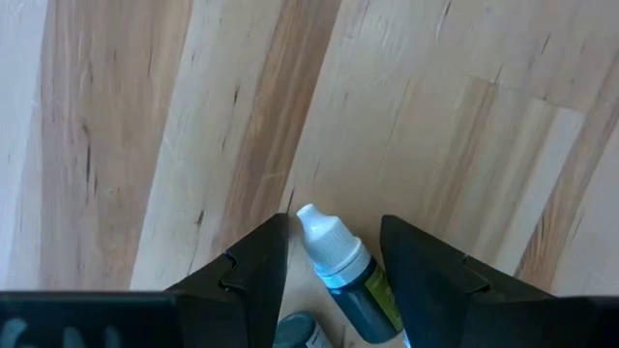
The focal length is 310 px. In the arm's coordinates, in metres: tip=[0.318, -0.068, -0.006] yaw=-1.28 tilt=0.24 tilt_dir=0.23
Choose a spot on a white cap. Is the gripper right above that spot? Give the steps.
White cap: at (338, 252)
Where the gripper would land: (340, 231)
Error right in the image ≈ -0.002 m
Error up in the image ≈ -0.003 m
Image right, in the arm's axes = (cos(yaw), sin(yaw)) = (cos(-1.28), sin(-1.28)) = (0.287, -0.958)
Image up, in the arm's axes = (-sin(yaw), cos(yaw)) = (0.958, 0.287)
Move = error right · image right + error up · image up = -0.002 · (0.287, -0.958) + (-0.003) · (0.958, 0.287) = (-0.003, 0.001) m
Target = tip + move = (0.318, -0.068) + (-0.003, 0.001) = (0.315, -0.067) m
Distance to move = √((-0.003)² + 0.001²) = 0.003 m
Lined up (within 0.02 m)? 0.003 < 0.02, so yes
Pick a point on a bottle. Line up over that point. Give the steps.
Bottle: at (349, 271)
Where the gripper would land: (340, 231)
Error right in the image ≈ 0.002 m
Error up in the image ≈ -0.008 m
Image right, in the arm's axes = (cos(yaw), sin(yaw)) = (cos(-1.28), sin(-1.28)) = (0.287, -0.958)
Image up, in the arm's axes = (-sin(yaw), cos(yaw)) = (0.958, 0.287)
Move = error right · image right + error up · image up = 0.002 · (0.287, -0.958) + (-0.008) · (0.958, 0.287) = (-0.007, -0.004) m
Target = tip + move = (0.318, -0.068) + (-0.007, -0.004) = (0.311, -0.072) m
Distance to move = √((-0.007)² + (-0.004)²) = 0.008 m
Lined up already (within 0.02 m)? 0.008 < 0.02, so yes
